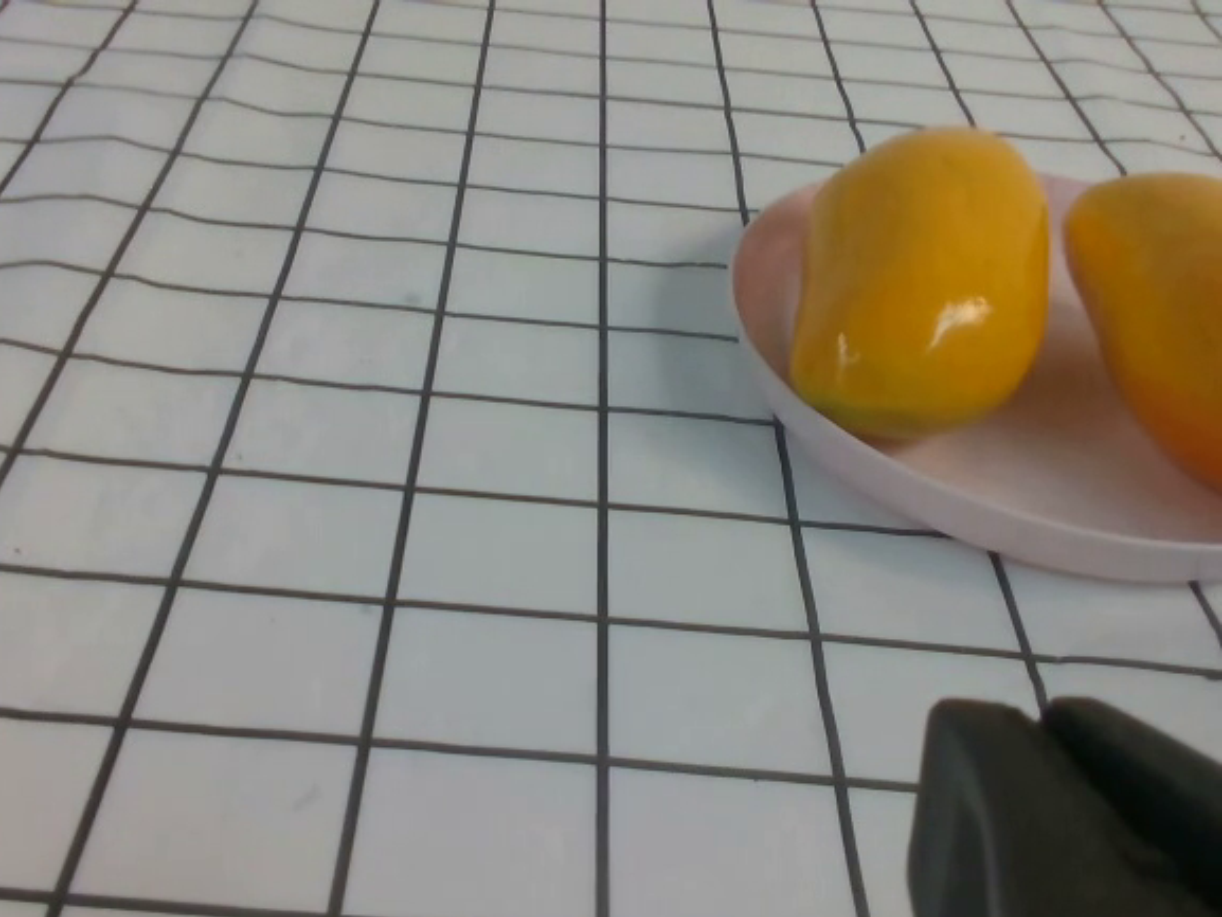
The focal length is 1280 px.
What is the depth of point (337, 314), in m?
0.38
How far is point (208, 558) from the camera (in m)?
0.30
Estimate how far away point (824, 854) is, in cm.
25.1
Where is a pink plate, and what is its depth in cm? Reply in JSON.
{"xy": [1055, 481], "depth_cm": 33.8}
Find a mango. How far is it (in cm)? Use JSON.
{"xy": [922, 291], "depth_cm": 30.6}
